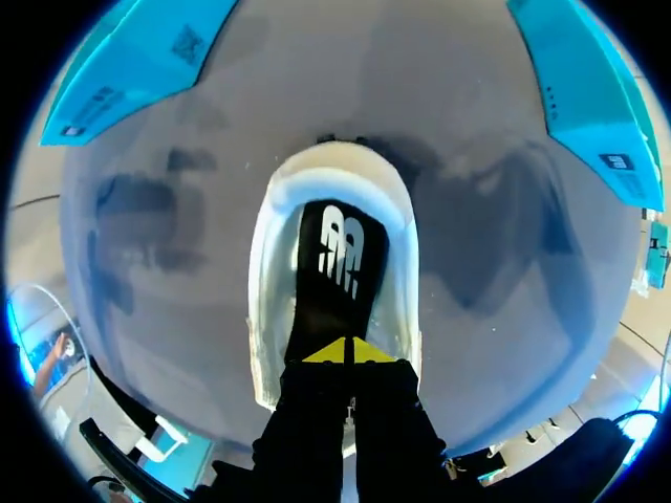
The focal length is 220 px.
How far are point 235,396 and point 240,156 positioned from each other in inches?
11.88

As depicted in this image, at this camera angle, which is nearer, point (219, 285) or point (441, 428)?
point (219, 285)

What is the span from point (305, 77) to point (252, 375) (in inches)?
12.78

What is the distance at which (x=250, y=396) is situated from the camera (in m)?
0.234

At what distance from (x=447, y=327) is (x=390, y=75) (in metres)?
0.253

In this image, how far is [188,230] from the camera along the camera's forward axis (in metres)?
0.177

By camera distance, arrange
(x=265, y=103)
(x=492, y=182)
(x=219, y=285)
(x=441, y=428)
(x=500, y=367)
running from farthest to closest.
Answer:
(x=441, y=428)
(x=500, y=367)
(x=219, y=285)
(x=492, y=182)
(x=265, y=103)

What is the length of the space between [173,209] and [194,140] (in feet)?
0.240

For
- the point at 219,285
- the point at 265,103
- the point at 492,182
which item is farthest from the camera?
the point at 219,285

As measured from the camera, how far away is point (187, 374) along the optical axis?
9.03 inches

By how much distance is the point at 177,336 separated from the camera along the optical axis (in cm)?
21.1

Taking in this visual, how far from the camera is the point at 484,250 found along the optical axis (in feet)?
0.616

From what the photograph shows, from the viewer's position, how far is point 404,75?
14.6 cm

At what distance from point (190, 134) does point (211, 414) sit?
0.419 meters

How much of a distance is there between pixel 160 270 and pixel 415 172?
0.290 metres

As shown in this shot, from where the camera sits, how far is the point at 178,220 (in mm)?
175

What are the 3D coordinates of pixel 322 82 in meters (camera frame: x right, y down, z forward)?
(-0.025, -0.154, 0.148)

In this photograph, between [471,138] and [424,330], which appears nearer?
[471,138]

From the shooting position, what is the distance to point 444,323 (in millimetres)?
206

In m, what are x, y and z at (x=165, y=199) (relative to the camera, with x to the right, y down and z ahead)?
(-0.198, -0.062, 0.168)

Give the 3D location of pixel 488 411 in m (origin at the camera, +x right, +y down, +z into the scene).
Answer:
(0.242, 0.271, 0.261)

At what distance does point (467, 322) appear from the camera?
0.680 feet

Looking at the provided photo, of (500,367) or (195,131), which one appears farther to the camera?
(500,367)
